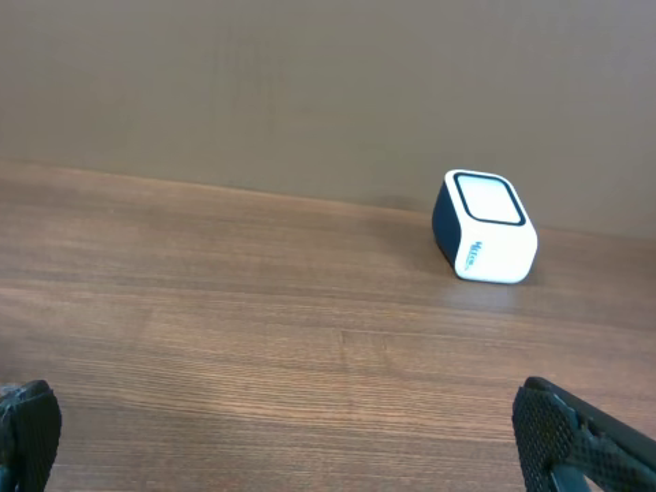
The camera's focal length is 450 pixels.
What's the z-distance of the scanner at pixel (484, 224) from the camera in centimetres?

49.1 cm

Depth to the point at (152, 242), please. Report lengths in centimetres.

44.8 cm

Need depth of the point at (614, 448) from the camera. Report lengths in centimetres.

7.2 cm

Could you work out the distance between the scanner at pixel (484, 224) and the point at (15, 366) in centimetres?

44.5 cm

How much more distant than the point at (15, 366) is the point at (103, 315) in centimetres?

6.1 cm

